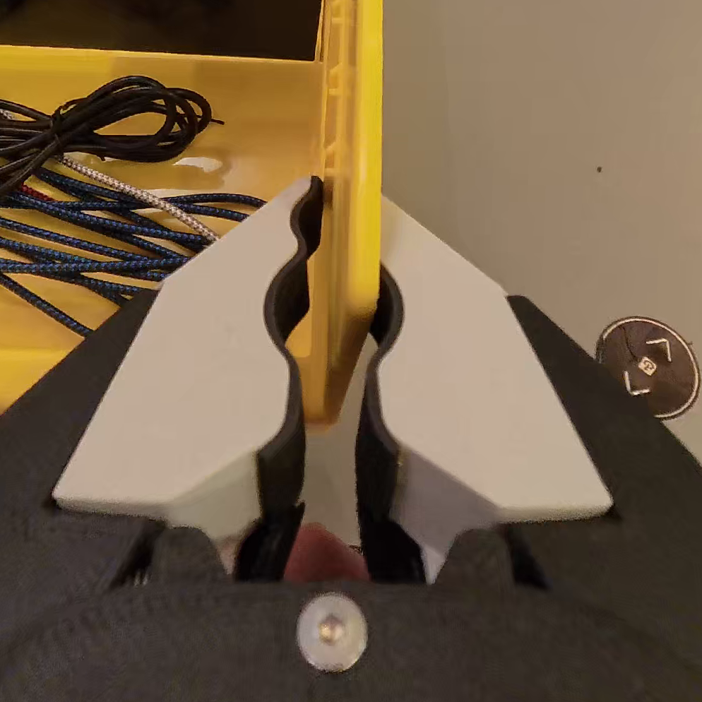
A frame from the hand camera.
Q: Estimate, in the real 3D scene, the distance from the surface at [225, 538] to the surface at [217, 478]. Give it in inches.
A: About 0.4 inches apart.
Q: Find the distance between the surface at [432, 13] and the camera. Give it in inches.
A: Looks like 9.1 inches.
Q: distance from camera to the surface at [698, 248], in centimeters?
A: The surface at [698, 248] sits about 21.5 centimeters away.
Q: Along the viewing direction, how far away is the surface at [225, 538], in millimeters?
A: It's 75 millimeters away.
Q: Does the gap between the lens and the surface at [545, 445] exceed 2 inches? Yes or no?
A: yes
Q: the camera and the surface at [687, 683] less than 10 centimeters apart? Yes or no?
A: yes
